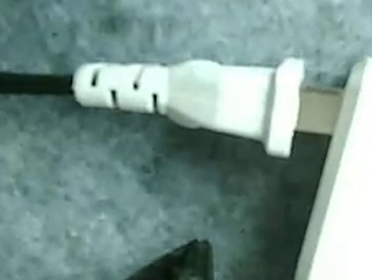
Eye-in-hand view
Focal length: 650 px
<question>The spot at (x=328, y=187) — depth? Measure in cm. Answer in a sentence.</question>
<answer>The spot at (x=328, y=187) sits 10.4 cm from the camera.</answer>
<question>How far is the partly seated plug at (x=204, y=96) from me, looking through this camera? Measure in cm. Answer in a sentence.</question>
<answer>The depth of the partly seated plug at (x=204, y=96) is 10.7 cm.</answer>
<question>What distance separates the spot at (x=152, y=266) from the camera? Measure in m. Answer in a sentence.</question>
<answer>Measured from the camera, the spot at (x=152, y=266) is 0.111 m away.</answer>
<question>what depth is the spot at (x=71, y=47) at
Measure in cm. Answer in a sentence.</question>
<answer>Along the camera's viewing axis, the spot at (x=71, y=47) is 12.2 cm out.</answer>
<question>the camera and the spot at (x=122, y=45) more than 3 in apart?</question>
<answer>Yes.</answer>
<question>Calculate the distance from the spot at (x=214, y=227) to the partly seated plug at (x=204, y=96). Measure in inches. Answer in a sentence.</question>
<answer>The Euclidean distance from the spot at (x=214, y=227) to the partly seated plug at (x=204, y=96) measures 1.2 in.</answer>
